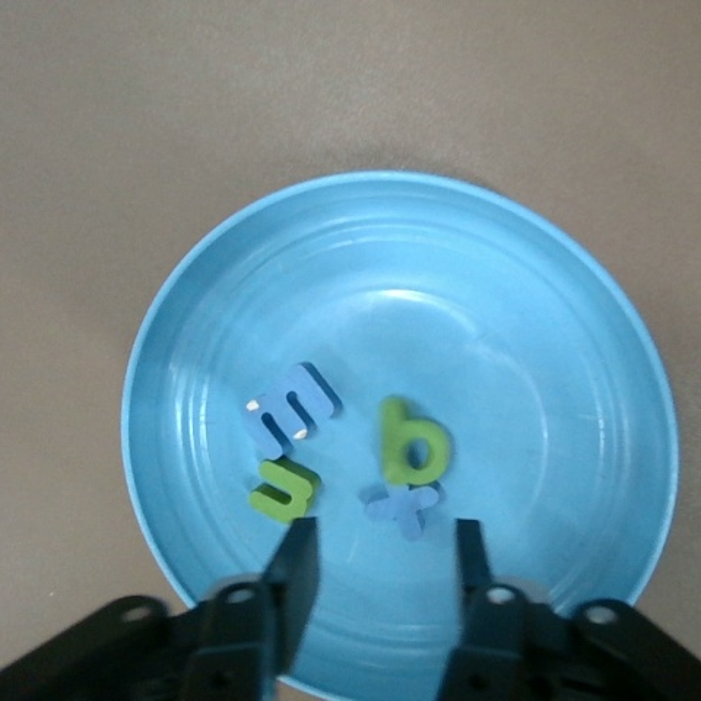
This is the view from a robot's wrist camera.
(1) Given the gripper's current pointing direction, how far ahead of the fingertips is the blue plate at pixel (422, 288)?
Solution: 4.6cm
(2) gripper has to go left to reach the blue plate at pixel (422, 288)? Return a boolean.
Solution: False
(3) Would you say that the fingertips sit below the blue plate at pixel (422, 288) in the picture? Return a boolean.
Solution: True
